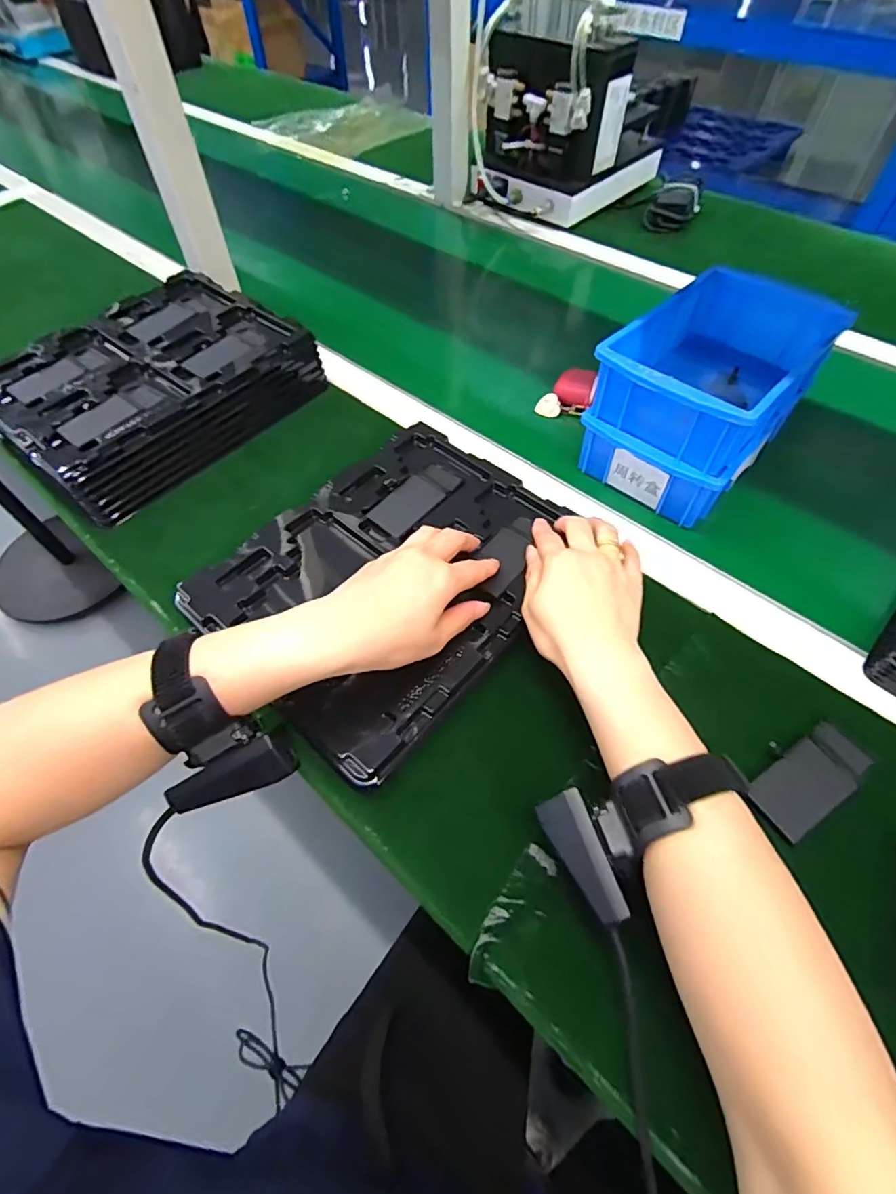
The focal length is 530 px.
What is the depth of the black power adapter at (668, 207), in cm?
83.9
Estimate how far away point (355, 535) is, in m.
0.41
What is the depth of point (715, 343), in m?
0.43
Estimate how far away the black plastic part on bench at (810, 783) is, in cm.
34.4
